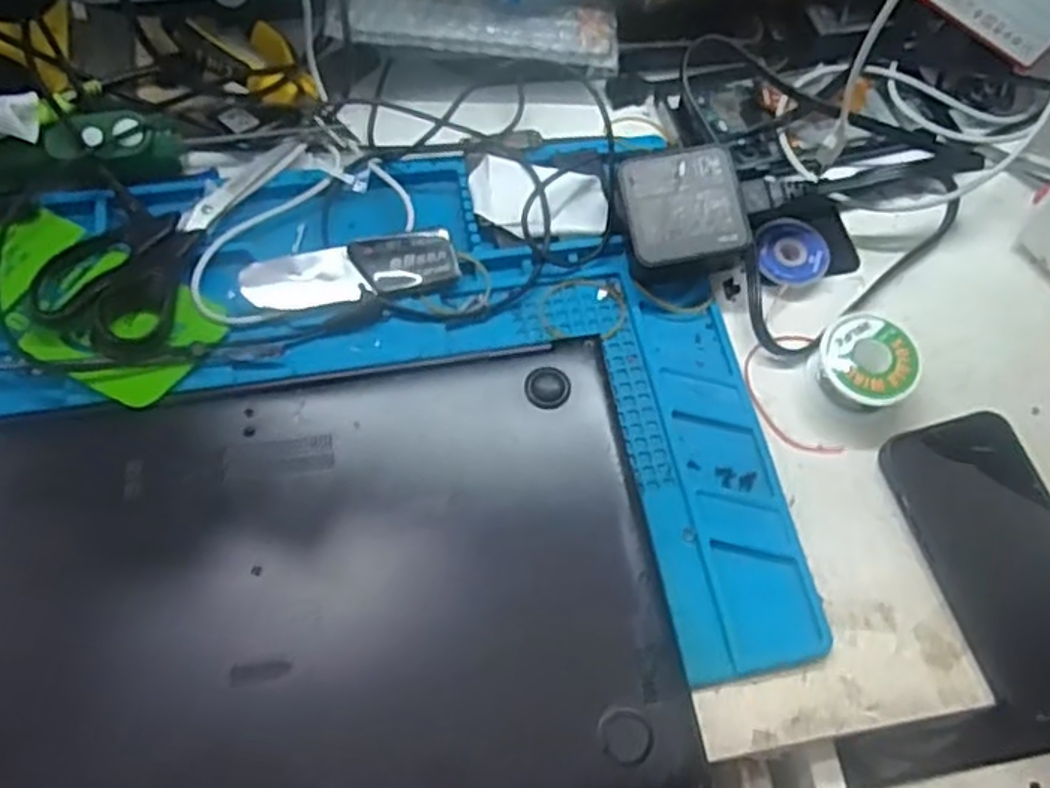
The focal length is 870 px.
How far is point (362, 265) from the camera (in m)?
0.45
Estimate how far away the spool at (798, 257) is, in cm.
50.6
